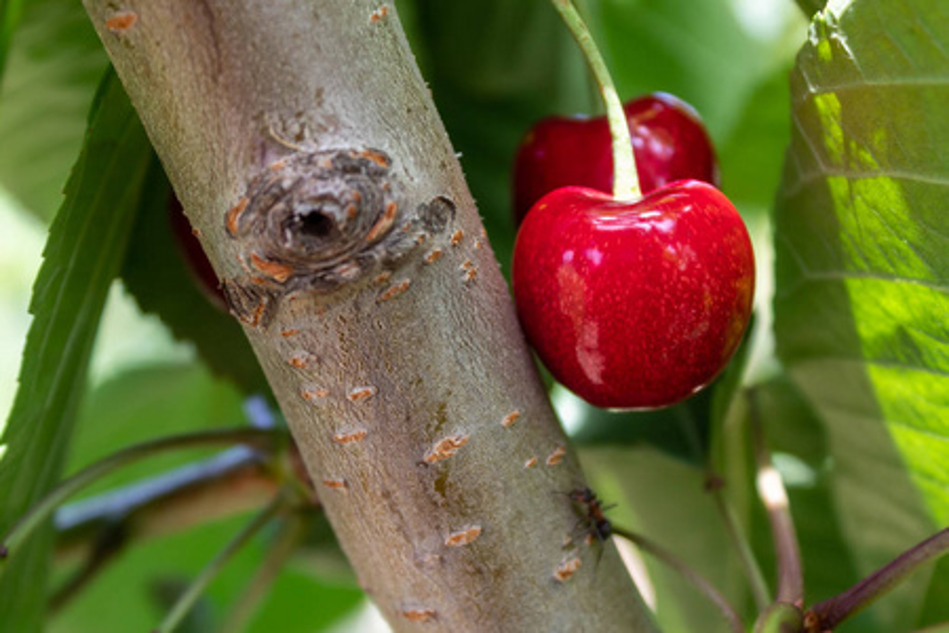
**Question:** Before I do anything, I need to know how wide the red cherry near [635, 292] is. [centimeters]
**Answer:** around 2.6 centimeters

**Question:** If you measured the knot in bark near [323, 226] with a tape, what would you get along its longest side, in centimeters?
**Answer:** around 2.3 centimeters

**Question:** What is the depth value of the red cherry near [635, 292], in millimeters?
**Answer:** around 178 millimeters

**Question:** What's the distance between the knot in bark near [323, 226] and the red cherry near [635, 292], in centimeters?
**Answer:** around 3.6 centimeters

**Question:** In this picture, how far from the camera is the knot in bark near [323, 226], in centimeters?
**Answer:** around 16.3 centimeters

